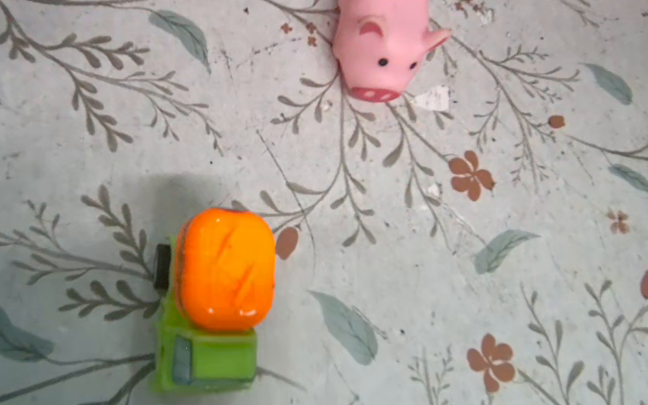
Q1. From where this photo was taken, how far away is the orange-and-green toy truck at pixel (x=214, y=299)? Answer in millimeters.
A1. ~116mm.

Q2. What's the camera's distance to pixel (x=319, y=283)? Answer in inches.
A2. ~6.6in.

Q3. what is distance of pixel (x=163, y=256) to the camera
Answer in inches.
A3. ~5.4in.

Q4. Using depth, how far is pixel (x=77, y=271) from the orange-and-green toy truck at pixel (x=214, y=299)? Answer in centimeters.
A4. ~5.1cm.

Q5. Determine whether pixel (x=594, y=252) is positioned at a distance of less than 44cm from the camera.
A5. Yes.

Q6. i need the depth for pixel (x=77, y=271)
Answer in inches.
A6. ~5.3in.

